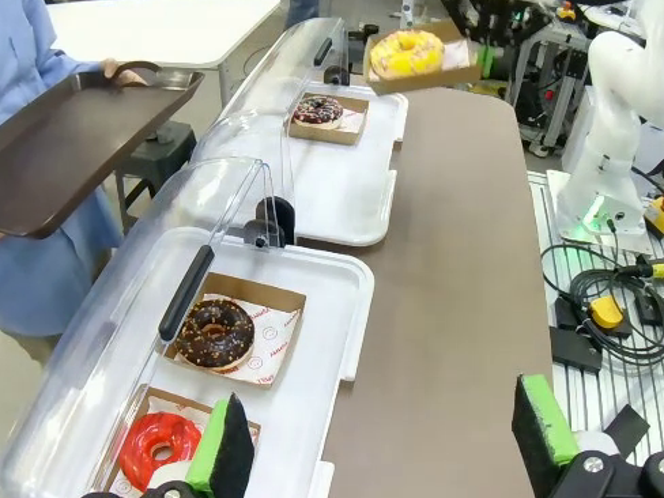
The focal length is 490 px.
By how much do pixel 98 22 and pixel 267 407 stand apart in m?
1.472

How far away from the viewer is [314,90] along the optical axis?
0.971 metres

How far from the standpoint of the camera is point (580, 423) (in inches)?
25.96

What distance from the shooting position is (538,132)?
8.594 ft

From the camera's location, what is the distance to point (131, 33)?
1303 mm

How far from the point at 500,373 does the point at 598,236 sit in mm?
543

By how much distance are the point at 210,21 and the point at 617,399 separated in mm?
1430

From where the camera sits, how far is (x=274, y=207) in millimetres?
629

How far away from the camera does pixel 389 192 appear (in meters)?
0.743

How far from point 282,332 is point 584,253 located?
0.673 m

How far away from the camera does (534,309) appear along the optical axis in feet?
2.074

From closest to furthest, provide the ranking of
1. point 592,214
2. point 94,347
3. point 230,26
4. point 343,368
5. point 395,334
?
1. point 94,347
2. point 343,368
3. point 395,334
4. point 592,214
5. point 230,26

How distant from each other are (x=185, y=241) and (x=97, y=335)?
4.82 inches

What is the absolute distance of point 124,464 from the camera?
16.75 inches

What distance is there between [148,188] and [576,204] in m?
1.513

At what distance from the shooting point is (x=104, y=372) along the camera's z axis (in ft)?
1.231

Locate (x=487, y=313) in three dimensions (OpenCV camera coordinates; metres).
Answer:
(0.205, 0.085, 0.624)

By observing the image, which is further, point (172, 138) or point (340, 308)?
point (172, 138)

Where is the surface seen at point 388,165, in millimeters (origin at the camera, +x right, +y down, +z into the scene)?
(94, -140, 811)

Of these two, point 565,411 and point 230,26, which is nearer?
point 565,411

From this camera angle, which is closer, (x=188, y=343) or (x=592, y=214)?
(x=188, y=343)

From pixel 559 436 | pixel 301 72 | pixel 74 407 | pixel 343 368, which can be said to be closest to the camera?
pixel 559 436

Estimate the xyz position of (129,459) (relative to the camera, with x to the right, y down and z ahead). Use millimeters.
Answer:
(-200, 207, 428)
